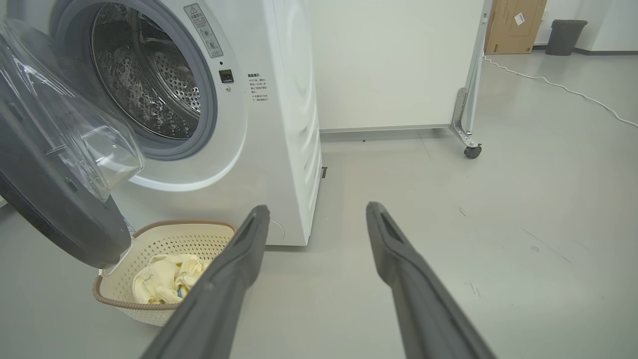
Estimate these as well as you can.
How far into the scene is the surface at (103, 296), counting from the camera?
The camera is 19.3 inches from the surface at (103, 296).
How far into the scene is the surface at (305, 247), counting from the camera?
The camera is 27.8 inches from the surface at (305, 247).
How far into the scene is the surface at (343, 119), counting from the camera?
The camera is 44.2 inches from the surface at (343, 119).
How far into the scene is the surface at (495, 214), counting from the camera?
The camera is 29.0 inches from the surface at (495, 214).
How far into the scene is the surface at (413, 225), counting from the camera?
The camera is 29.0 inches from the surface at (413, 225).
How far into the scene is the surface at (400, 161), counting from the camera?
The camera is 40.4 inches from the surface at (400, 161).
